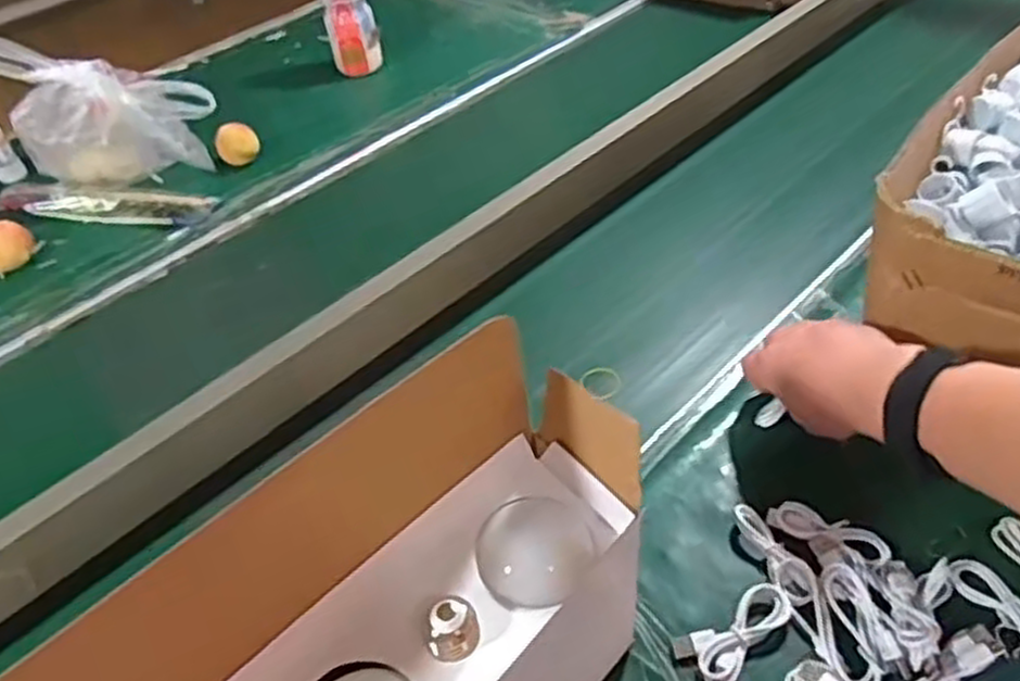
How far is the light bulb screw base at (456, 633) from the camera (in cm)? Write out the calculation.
Endpoints: (452, 596), (452, 663)
Physical size ≈ 3.0 cm
Apparent size = 663 − 596 = 67 px
Focal length ≈ 820 px
Depth = focal length × physical size / apparent size = 820 × 3.0 / 67 = 36.7 cm
